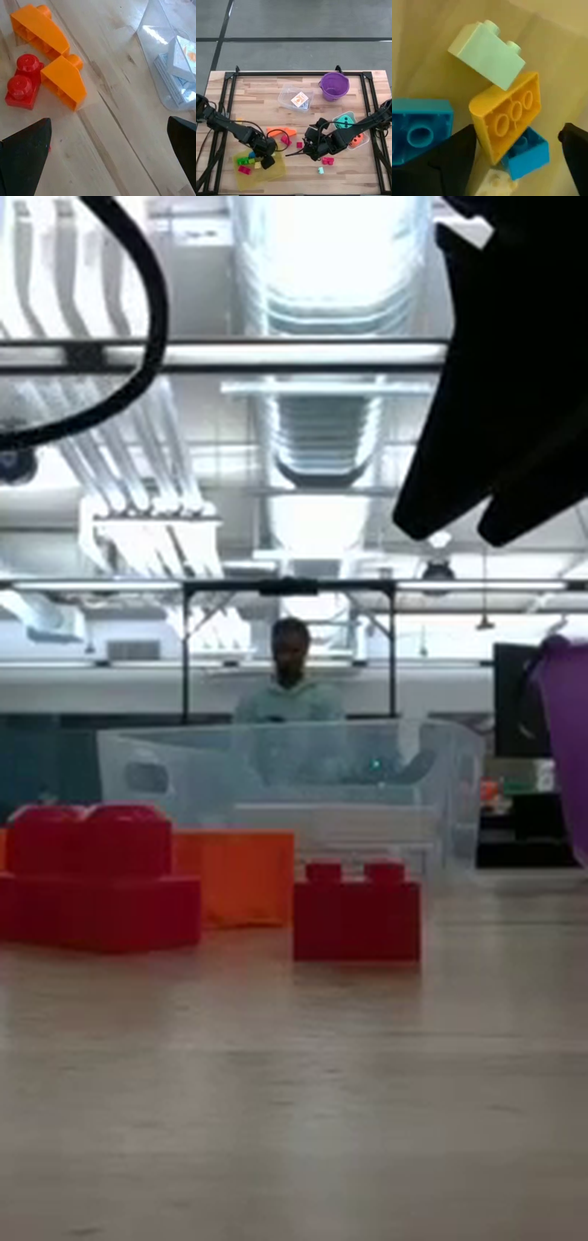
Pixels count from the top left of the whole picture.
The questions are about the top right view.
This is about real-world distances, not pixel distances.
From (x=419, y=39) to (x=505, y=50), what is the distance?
0.052 m

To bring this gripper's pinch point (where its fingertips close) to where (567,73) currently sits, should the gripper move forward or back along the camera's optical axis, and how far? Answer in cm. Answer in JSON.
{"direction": "forward", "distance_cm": 4.1}

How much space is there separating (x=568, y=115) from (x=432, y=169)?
14.5 centimetres

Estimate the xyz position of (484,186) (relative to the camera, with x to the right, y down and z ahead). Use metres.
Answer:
(-0.004, 0.064, 0.126)

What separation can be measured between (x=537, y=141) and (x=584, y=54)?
0.089 metres

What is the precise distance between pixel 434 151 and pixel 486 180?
2.63 inches

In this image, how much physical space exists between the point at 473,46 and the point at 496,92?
3.3cm

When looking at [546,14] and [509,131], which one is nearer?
[509,131]

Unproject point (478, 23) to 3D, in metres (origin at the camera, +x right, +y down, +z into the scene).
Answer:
(-0.005, -0.033, 0.079)

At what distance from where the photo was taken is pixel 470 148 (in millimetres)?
92

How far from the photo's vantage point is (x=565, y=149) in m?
0.094

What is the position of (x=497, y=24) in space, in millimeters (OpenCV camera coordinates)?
(5, -48, 115)

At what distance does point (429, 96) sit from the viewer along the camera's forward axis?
0.116 metres

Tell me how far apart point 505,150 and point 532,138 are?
0.031 meters

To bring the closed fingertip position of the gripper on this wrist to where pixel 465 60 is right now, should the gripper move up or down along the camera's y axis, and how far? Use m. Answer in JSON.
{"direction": "up", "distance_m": 0.037}

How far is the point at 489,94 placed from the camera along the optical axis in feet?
0.341

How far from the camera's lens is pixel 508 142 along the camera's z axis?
10.3cm

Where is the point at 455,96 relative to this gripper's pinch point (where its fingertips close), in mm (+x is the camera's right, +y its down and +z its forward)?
(-41, -21, 14)

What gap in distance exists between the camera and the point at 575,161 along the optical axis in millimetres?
84

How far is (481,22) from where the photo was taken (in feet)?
0.364

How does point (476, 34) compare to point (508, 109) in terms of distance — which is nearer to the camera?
point (476, 34)

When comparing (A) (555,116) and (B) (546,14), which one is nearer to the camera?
(B) (546,14)

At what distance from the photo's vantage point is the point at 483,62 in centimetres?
8.3

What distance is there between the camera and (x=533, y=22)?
4.82 inches

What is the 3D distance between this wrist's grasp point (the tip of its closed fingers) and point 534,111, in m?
0.021

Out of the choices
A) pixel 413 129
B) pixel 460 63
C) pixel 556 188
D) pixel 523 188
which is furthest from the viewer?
pixel 556 188

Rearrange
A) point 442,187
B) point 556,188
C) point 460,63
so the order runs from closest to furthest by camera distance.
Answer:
1. point 442,187
2. point 460,63
3. point 556,188
